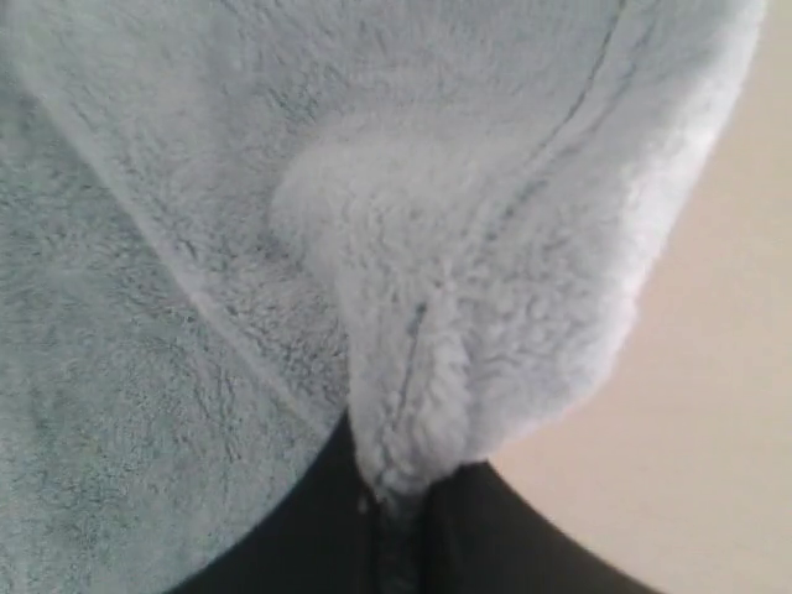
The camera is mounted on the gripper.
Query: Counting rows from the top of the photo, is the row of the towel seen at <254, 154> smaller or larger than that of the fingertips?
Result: Smaller
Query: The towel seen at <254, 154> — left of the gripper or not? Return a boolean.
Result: True
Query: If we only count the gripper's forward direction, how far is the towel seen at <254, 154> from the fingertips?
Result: About 3.6 centimeters
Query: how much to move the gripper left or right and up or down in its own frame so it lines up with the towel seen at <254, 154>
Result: Left 3.0 centimeters and up 4.9 centimeters
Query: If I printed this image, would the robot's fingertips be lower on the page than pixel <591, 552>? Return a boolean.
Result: False
